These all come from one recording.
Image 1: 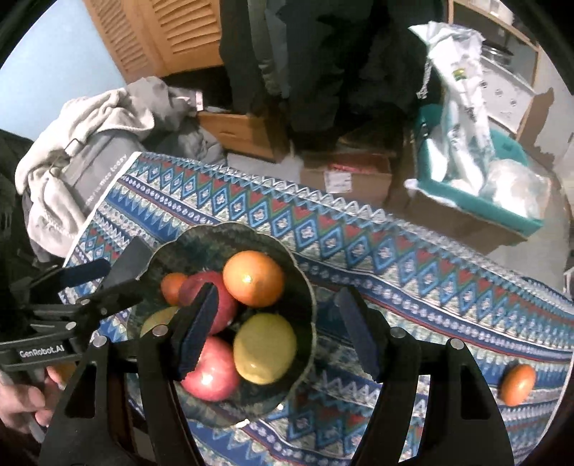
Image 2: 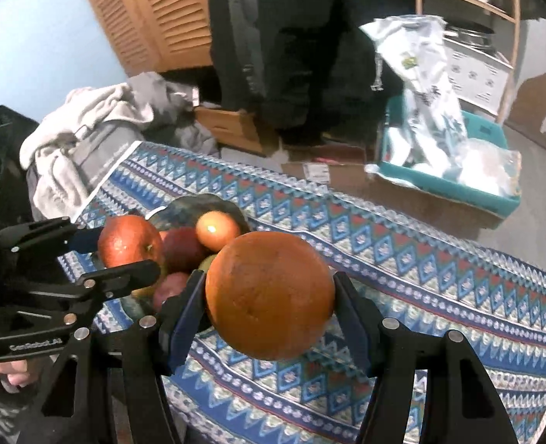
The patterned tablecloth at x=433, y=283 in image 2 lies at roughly 27.4 cm from the camera.
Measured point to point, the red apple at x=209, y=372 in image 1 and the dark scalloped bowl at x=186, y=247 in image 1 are 17.3 cm apart.
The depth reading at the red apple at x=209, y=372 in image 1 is 17.3 cm.
